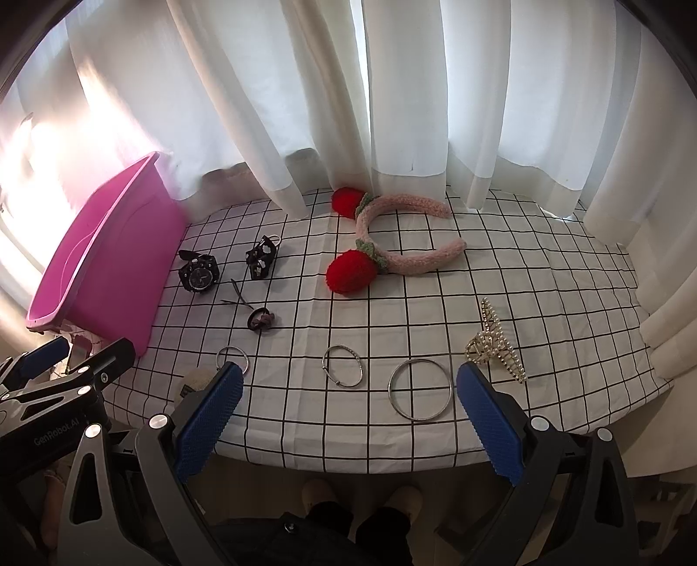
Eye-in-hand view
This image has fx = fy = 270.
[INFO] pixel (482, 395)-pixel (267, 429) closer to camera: pixel (482, 395)
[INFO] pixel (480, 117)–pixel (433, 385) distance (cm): 35.5
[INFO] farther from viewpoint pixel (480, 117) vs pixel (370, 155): pixel (370, 155)
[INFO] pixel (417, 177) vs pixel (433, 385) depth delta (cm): 8.5
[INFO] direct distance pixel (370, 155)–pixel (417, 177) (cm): 7.8
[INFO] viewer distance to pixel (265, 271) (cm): 38.0
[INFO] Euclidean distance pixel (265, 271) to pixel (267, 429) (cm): 22.0
